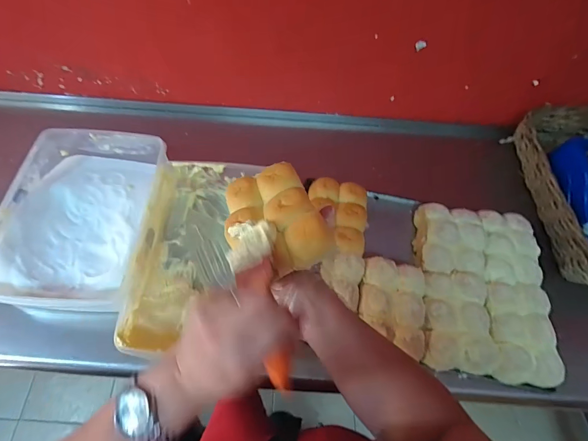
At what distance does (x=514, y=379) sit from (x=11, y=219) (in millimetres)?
878

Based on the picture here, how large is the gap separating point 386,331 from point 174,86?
692mm

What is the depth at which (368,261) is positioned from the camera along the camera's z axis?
606mm

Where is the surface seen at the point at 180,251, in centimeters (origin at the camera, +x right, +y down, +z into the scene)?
(-21.8, 6.0, 62.4)

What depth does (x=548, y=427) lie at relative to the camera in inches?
48.73

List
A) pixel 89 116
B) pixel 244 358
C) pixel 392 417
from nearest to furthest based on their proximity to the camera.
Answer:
1. pixel 244 358
2. pixel 392 417
3. pixel 89 116

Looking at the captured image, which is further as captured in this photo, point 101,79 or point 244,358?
point 101,79

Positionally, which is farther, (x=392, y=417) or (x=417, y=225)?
(x=417, y=225)

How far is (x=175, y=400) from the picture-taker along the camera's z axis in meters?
0.26

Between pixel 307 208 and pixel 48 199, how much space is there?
52.0 centimetres

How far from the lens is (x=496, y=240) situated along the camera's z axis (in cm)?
65.1

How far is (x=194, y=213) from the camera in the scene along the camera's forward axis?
0.66 metres

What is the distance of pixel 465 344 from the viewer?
1.786ft

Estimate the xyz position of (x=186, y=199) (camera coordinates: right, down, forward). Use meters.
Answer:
(-0.222, -0.043, 0.673)

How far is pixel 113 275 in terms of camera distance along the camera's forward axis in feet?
1.83

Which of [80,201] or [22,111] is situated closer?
[80,201]

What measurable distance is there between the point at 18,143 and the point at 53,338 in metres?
0.46

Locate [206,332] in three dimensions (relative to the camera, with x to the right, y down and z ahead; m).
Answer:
(-0.066, 0.083, 0.243)

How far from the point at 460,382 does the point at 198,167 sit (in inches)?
23.05

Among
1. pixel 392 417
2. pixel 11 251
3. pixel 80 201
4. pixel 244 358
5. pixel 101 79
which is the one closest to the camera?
pixel 244 358

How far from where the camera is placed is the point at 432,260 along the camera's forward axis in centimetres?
62.7

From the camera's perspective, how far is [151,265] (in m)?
0.58

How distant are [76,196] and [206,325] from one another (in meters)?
0.53
